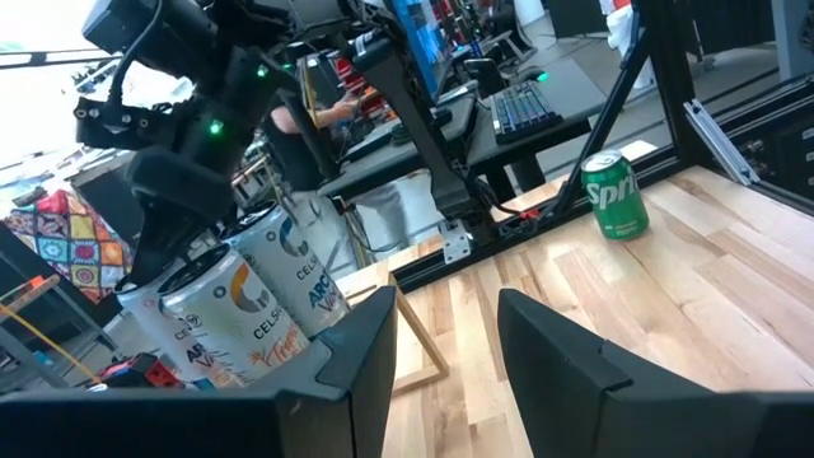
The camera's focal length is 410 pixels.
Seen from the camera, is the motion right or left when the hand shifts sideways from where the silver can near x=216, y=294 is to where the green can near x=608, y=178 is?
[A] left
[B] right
B
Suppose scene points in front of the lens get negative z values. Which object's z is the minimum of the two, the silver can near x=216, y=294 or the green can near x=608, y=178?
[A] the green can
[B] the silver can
A
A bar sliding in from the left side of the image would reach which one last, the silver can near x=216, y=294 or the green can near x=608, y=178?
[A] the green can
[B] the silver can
A
